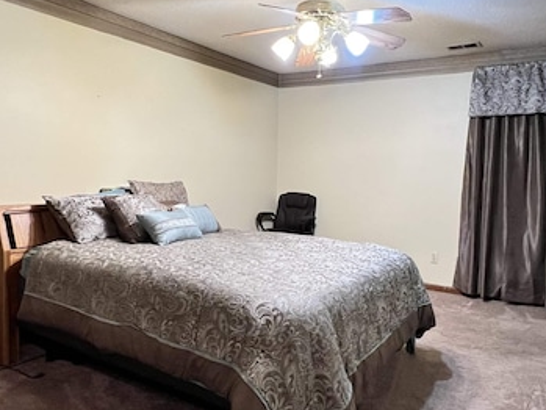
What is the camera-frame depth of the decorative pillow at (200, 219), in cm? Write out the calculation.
Opposite edges: (183, 204), (217, 232)
Physical size across the view ≈ 35.9 cm
Size in pixels = sqrt((217 - 183)^2 + (232 - 204)^2) = 44 px
Focal length ≈ 480 px
Depth = focal length * physical size / size in pixels = 480 * 35.9 / 44 = 391.6 cm
